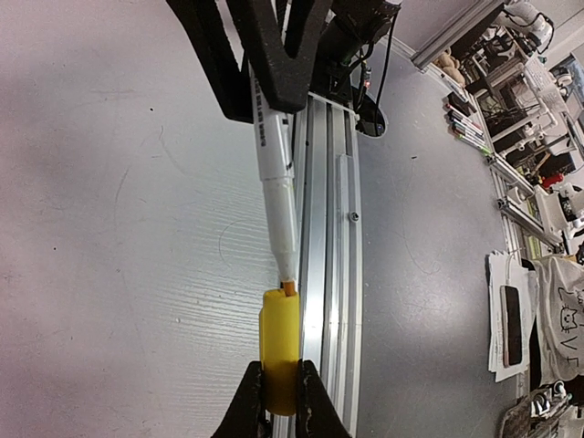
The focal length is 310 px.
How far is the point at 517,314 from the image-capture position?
1.522 feet

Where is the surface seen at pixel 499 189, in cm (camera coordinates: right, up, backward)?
(51.7, 5.8, -62.3)

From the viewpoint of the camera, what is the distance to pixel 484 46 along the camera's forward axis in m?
2.23

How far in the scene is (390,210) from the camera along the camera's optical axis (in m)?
0.39

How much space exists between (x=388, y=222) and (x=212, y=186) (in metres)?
0.22

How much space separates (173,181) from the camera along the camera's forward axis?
11.29 inches

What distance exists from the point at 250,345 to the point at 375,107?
1.296 feet

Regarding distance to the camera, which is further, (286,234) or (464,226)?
(464,226)

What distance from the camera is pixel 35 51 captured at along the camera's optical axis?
0.25 m

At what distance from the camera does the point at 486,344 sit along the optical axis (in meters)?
0.41

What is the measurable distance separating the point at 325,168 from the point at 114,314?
27.5 centimetres

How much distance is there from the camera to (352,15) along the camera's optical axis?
35.7cm

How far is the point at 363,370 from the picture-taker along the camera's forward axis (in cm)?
29.4

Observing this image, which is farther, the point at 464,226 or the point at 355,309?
the point at 464,226

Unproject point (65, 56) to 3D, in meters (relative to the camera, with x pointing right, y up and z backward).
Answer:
(-0.257, 0.184, -0.269)

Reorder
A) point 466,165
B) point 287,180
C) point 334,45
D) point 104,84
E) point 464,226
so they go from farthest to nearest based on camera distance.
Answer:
point 466,165
point 464,226
point 334,45
point 104,84
point 287,180

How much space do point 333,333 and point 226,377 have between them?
11.4cm

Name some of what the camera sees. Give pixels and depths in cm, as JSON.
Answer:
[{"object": "yellow cap", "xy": [280, 334], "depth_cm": 8.4}]
